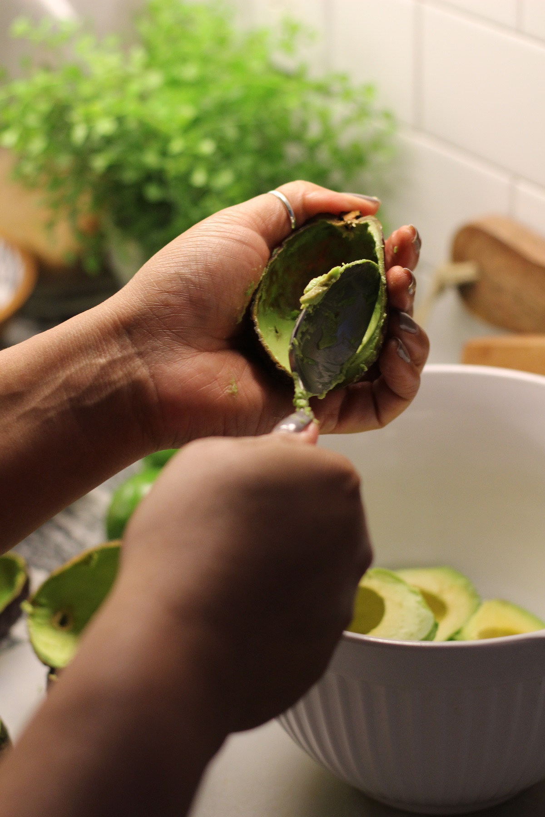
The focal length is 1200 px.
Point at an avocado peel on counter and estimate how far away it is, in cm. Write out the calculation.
Pixel: (70, 604)
Edges: (37, 656), (111, 542)
Size in pixels = √((111 − 37)² + (656 − 542)²) = 136 px
Actual size ≈ 7.4 cm
Depth = focal length × actual size ÷ size in pixels = 1200 × 7.4 ÷ 136 = 65.3 cm
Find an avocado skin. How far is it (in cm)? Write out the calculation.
Pixel: (309, 265)
Edges: (266, 352), (359, 213)
Size in pixels = √((359 − 266)² + (352 − 213)²) = 167 px
Actual size ≈ 8.7 cm
Depth = focal length × actual size ÷ size in pixels = 1200 × 8.7 ÷ 167 = 62.5 cm
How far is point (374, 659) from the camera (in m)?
0.493
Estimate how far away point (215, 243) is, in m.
0.611
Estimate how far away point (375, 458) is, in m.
0.681
